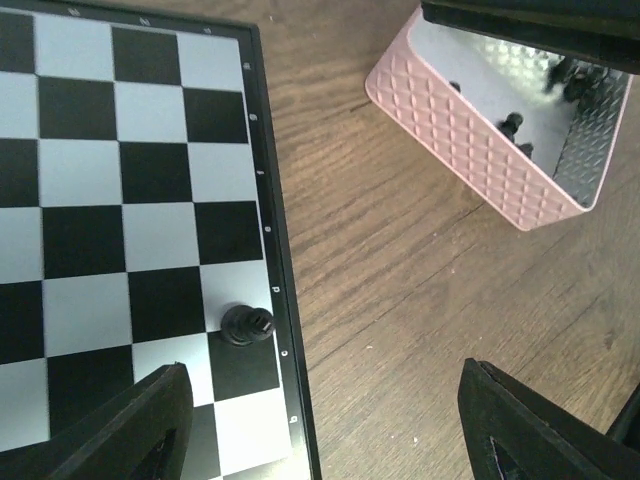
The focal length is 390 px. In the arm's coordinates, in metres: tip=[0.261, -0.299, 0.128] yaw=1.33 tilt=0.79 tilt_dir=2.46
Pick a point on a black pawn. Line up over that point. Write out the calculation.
Black pawn: at (247, 325)
Going straight down, the gripper lands at: (243, 368)
Offset right in the picture ≈ -0.006 m
Offset up in the picture ≈ 0.018 m
Picture right, in the arm's axes = (cos(yaw), sin(yaw)) = (cos(1.33), sin(1.33)) = (0.238, 0.971)
Picture up, in the arm's axes = (-sin(yaw), cos(yaw)) = (-0.971, 0.238)
Move = offset right · picture right + offset up · picture up = -0.006 · (0.238, 0.971) + 0.018 · (-0.971, 0.238) = (-0.019, -0.002) m
Target = tip + move = (0.261, -0.299) + (-0.019, -0.002) = (0.242, -0.301) m
Length of the move = √((-0.019)² + (-0.002)²) = 0.019 m
Lined up already (within 0.02 m)? 0.019 < 0.02, so yes
